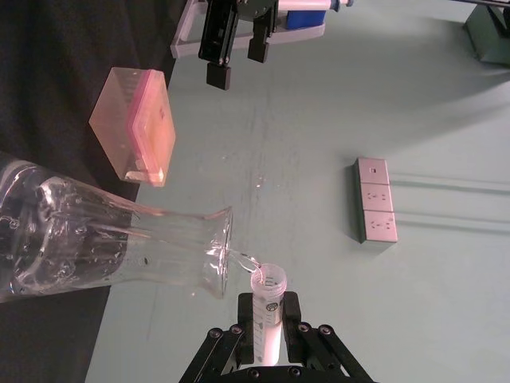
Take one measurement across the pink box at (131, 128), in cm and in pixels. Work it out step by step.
Physical size ≈ 12.9 cm
Edge pixels: (123, 180), (142, 70)
Apparent size = √((142 - 123)² + (180 - 70)²) = 112 px
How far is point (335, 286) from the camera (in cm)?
77.9
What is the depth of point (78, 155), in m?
0.287
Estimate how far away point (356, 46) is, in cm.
119.8
